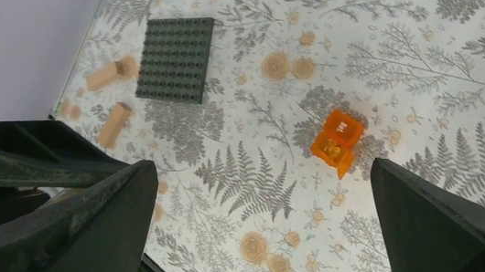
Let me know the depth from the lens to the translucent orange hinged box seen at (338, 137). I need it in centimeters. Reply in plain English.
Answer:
Looking through the camera, the translucent orange hinged box seen at (338, 137) is about 45cm away.
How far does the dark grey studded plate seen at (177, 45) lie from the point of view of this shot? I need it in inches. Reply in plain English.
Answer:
Relative to the camera, the dark grey studded plate seen at (177, 45) sits at a depth of 24in.
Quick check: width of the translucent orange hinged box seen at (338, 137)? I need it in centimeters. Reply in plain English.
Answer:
To grasp the translucent orange hinged box seen at (338, 137), the gripper must open about 4cm.
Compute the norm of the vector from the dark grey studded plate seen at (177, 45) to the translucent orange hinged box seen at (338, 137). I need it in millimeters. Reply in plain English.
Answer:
The Euclidean distance from the dark grey studded plate seen at (177, 45) to the translucent orange hinged box seen at (338, 137) measures 298mm.
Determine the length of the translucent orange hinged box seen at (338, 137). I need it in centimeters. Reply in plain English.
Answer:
In real life, the translucent orange hinged box seen at (338, 137) is about 6cm long.
